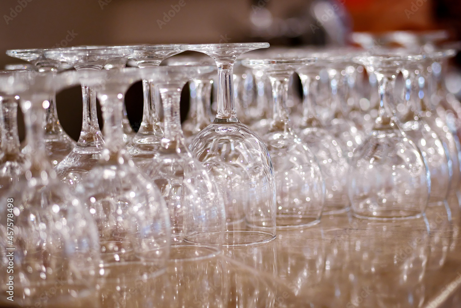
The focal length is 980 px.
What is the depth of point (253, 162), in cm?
90.7
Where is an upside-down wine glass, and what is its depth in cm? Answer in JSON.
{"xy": [123, 186], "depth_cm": 80.3}
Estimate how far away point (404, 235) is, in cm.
92.9
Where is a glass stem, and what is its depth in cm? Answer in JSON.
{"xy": [35, 136], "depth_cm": 75.4}
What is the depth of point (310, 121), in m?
1.073
